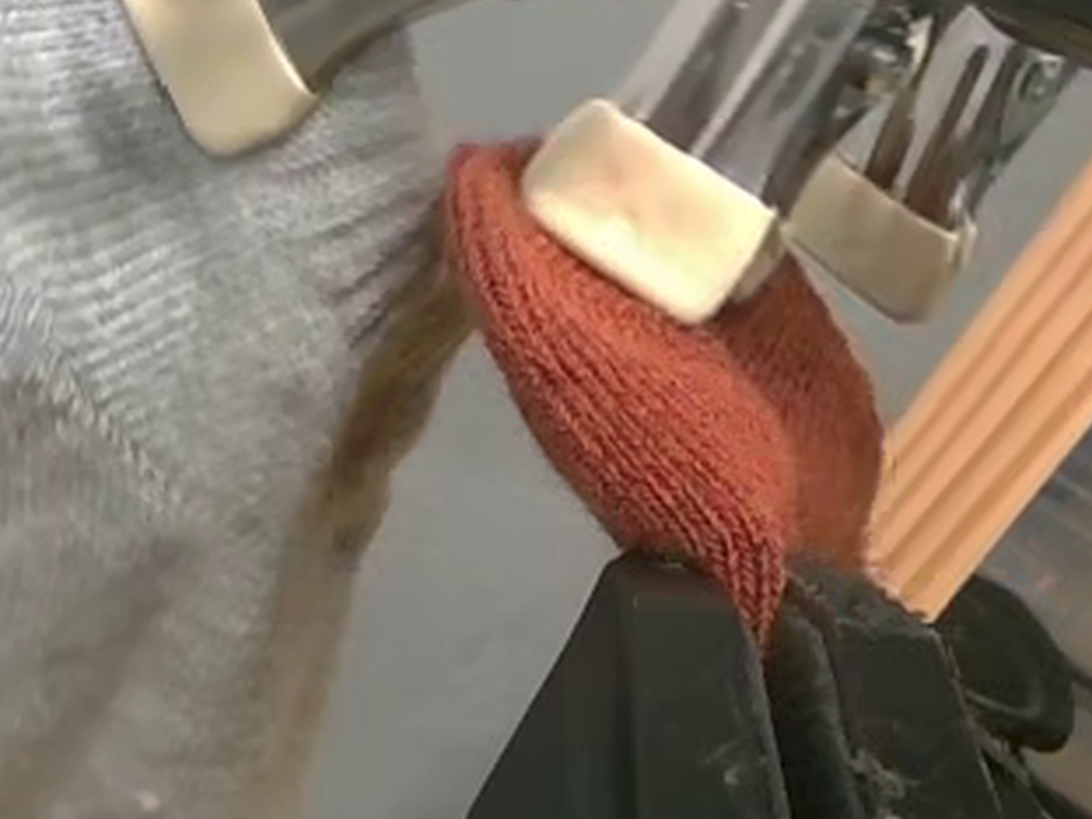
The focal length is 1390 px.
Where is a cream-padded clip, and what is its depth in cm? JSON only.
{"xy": [645, 204], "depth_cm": 9.8}
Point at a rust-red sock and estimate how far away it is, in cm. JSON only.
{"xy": [680, 393], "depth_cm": 9.4}
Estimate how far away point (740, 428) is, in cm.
9.4
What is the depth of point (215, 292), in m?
0.102
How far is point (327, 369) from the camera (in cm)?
11.0
